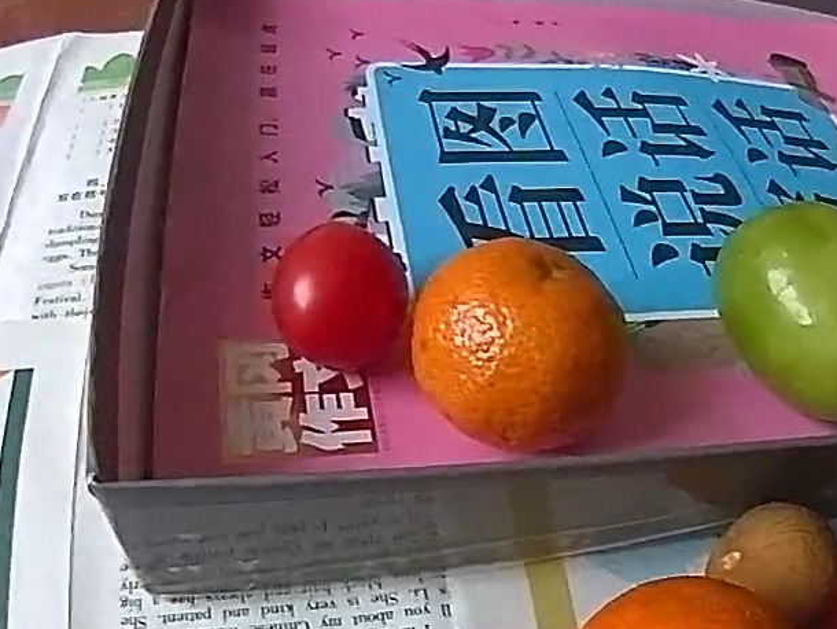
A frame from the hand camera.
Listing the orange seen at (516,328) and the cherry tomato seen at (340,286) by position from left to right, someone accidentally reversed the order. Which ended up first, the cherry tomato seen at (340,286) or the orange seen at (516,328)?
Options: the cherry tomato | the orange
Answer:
the orange
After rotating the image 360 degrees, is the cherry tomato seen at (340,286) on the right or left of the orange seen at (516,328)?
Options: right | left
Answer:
left
